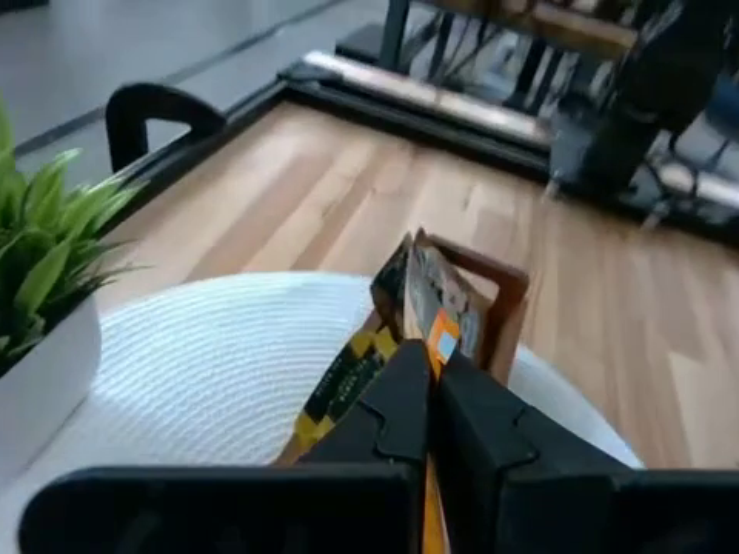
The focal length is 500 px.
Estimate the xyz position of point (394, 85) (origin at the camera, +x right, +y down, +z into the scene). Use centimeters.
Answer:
(3.3, -24.7, 64.4)

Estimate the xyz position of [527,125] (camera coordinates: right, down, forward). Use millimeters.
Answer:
(198, -190, 617)

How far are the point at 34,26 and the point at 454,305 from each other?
136.16 inches

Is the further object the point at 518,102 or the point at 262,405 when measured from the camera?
the point at 518,102

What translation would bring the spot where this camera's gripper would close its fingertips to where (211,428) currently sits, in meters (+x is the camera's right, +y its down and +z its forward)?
(-0.094, 0.057, 0.145)

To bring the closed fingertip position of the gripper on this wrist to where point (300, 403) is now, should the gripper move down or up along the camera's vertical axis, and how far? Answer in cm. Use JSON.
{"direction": "down", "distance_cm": 5.0}

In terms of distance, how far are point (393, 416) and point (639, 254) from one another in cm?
46.8

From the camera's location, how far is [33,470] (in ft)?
0.736

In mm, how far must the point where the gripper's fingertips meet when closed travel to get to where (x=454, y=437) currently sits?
31

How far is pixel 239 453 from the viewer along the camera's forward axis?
0.247 m

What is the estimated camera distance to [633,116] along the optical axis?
47.3cm

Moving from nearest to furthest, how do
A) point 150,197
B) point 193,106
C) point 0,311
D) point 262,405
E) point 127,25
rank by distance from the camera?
1. point 0,311
2. point 262,405
3. point 150,197
4. point 193,106
5. point 127,25

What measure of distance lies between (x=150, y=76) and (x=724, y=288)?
110.24 inches

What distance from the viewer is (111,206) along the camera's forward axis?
210mm

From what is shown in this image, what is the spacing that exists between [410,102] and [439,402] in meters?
0.557

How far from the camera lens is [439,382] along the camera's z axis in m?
0.086

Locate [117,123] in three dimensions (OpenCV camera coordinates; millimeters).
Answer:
(-218, -133, 439)

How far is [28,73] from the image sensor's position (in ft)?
7.876

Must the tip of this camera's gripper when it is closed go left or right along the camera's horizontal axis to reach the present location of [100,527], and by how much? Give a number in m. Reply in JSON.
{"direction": "left", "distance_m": 0.034}

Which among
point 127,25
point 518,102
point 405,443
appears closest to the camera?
point 405,443

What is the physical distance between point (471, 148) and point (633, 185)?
0.175 meters

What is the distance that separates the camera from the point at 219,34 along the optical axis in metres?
3.237

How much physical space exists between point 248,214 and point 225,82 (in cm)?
259.8

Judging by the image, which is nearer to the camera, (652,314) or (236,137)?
(652,314)

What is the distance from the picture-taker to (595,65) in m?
1.372

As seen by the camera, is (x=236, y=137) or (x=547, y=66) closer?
(x=236, y=137)

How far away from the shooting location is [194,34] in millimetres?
3182
